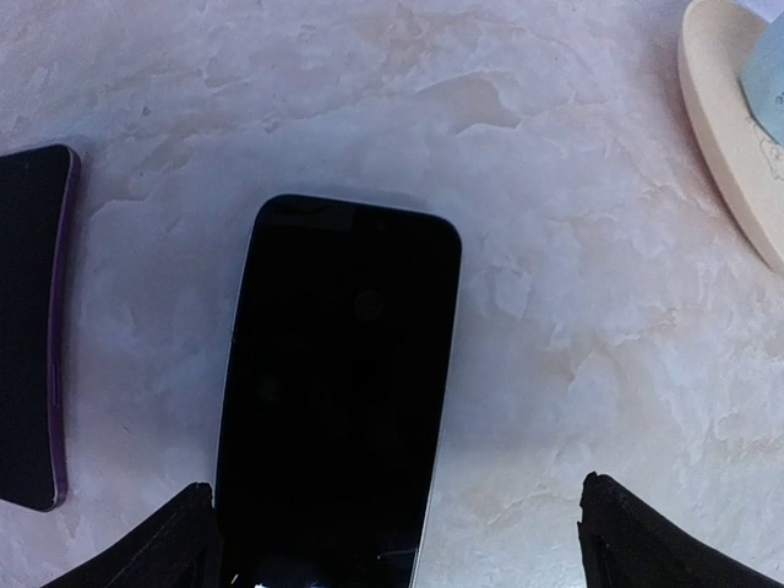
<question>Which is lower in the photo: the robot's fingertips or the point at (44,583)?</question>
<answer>the point at (44,583)</answer>
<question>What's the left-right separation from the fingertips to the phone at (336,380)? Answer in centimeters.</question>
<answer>1.9cm left</answer>
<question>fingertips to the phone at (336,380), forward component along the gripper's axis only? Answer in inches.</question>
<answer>1.8in</answer>
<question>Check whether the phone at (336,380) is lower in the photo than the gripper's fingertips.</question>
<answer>no</answer>
